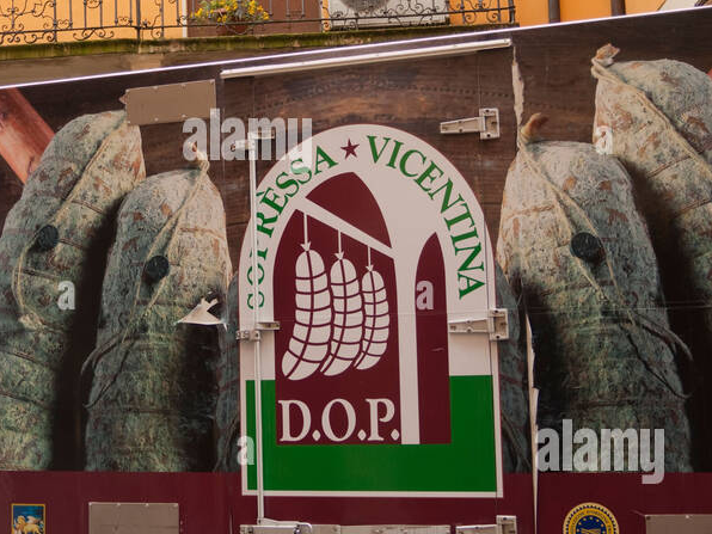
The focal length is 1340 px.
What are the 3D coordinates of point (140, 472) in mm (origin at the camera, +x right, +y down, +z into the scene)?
(-903, 859, 5599)

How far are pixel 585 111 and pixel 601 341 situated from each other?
0.89m

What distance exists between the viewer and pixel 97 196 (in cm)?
584

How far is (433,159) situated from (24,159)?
1.91m

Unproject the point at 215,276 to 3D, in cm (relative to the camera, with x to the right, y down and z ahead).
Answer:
(-59, 4, 561)

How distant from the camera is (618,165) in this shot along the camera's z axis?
521cm

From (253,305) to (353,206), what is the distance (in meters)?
0.58

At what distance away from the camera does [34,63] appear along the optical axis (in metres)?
12.6

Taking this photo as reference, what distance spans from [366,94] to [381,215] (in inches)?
20.4

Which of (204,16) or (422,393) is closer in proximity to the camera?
(422,393)

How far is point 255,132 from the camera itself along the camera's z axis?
566 centimetres

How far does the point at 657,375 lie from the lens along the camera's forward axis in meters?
5.10

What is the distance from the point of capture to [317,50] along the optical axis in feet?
18.1

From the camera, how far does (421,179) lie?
17.8 feet

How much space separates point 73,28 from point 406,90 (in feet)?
27.6

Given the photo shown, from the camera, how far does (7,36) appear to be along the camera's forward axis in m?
13.1

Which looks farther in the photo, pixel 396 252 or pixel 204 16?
pixel 204 16

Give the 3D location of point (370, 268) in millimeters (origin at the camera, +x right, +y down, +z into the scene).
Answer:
(58, 4, 5421)

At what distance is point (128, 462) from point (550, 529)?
1758mm

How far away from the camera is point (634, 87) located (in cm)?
522
